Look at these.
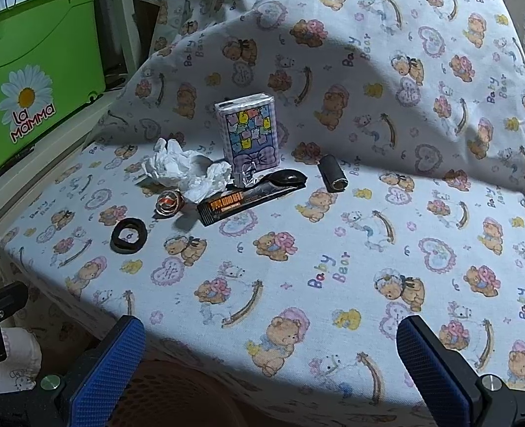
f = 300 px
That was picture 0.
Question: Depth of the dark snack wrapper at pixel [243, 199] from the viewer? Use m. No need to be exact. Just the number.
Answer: 0.26

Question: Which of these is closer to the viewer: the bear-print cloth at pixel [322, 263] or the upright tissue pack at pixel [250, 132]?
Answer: bear-print cloth

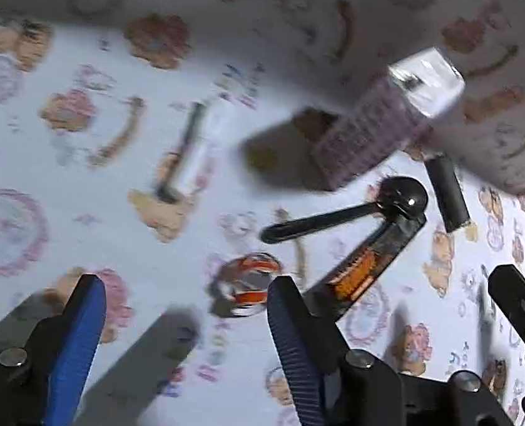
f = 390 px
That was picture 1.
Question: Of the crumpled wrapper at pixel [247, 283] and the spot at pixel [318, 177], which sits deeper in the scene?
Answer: spot at pixel [318, 177]

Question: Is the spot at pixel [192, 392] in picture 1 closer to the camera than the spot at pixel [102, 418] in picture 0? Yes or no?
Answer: No.

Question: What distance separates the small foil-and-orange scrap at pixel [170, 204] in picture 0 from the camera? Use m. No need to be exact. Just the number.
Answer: 0.27

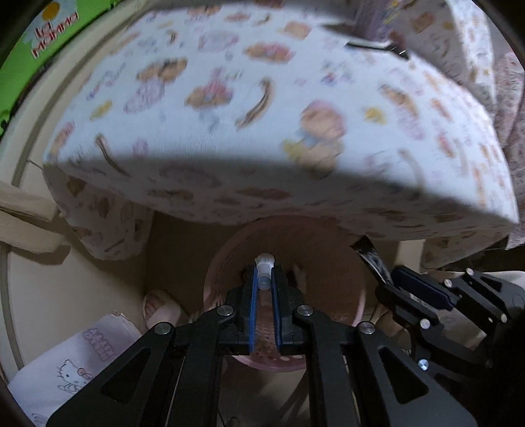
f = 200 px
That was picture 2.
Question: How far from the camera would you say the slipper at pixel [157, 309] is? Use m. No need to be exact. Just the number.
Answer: 0.39

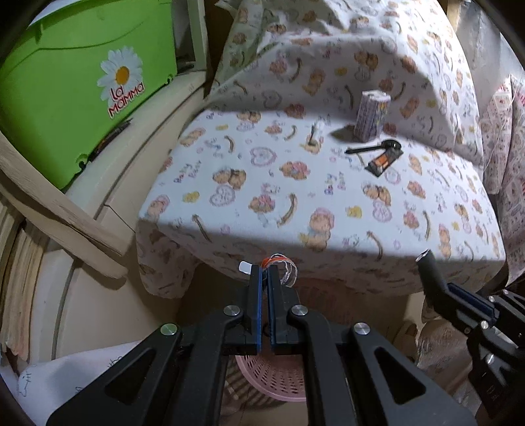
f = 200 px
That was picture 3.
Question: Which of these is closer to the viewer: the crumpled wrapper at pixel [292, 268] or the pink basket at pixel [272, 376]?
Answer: crumpled wrapper

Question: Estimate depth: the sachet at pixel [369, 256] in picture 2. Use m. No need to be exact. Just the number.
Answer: 0.13

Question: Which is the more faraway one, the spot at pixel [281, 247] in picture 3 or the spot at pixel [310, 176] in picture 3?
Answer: spot at pixel [310, 176] in picture 3

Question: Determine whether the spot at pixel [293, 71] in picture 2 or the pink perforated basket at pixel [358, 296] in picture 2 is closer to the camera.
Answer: spot at pixel [293, 71] in picture 2

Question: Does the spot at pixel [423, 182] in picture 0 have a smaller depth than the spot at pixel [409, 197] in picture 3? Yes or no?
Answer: No.

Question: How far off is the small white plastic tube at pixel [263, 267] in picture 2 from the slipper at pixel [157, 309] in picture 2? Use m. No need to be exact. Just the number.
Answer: 0.41

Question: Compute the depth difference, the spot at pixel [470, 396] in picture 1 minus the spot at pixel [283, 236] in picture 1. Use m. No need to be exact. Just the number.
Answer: -0.11

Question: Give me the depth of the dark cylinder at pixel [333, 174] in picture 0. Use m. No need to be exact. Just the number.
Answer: 0.28

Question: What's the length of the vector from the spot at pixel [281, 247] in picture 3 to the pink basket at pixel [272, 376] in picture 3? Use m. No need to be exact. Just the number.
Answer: 0.34

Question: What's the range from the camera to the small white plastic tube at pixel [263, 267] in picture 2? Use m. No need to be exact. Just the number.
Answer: 0.12

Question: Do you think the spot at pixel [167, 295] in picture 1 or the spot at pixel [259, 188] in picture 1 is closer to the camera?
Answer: spot at pixel [167, 295] in picture 1

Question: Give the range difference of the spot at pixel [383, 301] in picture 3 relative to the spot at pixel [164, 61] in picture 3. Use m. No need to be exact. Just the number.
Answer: 0.20

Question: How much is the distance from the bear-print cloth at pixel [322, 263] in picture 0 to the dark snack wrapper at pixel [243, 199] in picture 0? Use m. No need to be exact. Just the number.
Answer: 0.09

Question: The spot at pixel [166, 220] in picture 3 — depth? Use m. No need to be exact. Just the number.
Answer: 0.19

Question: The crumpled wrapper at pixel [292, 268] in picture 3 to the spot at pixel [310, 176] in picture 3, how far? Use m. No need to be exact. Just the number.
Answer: 0.11

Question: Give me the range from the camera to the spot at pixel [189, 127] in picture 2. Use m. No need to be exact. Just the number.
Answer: 0.08

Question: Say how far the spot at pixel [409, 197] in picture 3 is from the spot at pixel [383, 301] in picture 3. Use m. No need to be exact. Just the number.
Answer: 0.46

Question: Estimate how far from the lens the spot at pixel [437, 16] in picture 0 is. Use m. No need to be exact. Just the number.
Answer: 0.23

